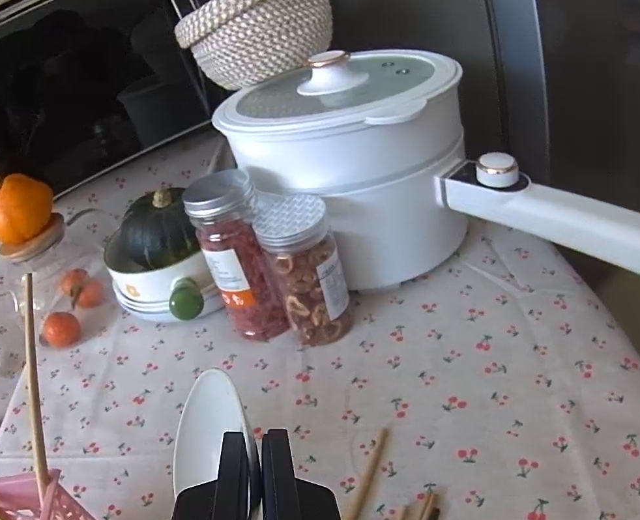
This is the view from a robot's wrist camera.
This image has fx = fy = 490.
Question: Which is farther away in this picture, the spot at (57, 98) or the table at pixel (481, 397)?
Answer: spot at (57, 98)

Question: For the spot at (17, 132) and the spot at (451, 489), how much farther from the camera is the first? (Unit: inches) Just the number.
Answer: 8.6

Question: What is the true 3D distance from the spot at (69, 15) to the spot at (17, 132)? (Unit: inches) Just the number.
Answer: 6.3

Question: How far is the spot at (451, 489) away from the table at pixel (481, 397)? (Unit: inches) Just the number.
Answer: 3.2

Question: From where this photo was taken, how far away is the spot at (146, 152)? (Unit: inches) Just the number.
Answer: 25.8

